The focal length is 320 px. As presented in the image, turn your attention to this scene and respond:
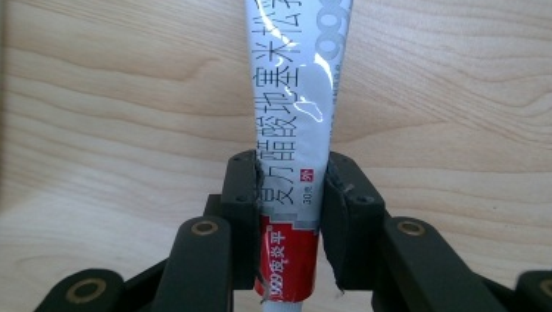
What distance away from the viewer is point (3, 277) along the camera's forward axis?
6.38 inches

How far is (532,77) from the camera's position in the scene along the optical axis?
0.484 feet

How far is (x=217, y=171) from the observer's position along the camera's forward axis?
15.2 cm

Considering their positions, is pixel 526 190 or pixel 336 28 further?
pixel 526 190

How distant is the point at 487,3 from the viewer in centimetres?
13.9

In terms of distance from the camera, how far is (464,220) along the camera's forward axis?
0.165 m

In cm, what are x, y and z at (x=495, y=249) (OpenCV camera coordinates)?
(11.4, 4.9, 17.0)

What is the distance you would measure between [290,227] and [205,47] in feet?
0.285

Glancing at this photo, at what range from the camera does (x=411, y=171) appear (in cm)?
15.7

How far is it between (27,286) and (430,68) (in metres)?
0.230

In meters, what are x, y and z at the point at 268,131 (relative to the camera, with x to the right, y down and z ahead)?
(-0.002, -0.007, 0.088)

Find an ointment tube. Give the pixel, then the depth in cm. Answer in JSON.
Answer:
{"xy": [298, 131], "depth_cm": 8.8}

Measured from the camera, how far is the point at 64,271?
0.534 ft

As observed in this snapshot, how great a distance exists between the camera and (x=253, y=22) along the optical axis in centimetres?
7.9

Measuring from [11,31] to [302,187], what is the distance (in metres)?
0.142

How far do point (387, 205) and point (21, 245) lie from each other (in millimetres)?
188

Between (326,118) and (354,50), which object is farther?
(354,50)
